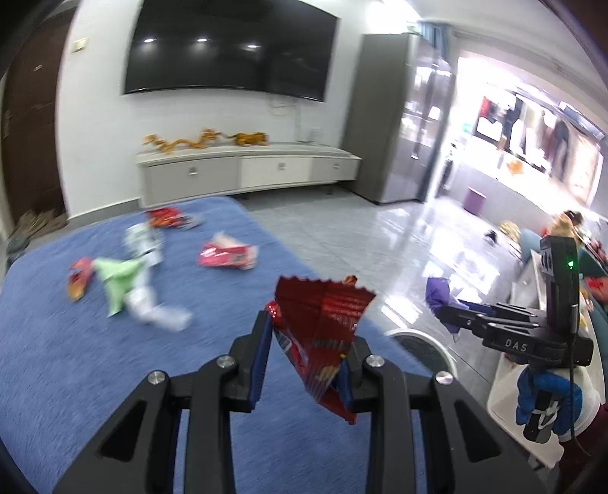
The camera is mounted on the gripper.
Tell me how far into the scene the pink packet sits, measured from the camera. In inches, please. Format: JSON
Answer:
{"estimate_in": 12.6}
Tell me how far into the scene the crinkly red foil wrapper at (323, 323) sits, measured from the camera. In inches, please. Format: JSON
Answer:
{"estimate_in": 3.5}
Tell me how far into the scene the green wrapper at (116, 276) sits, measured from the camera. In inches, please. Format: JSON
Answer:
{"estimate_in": 8.7}
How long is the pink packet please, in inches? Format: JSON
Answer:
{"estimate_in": 3.2}
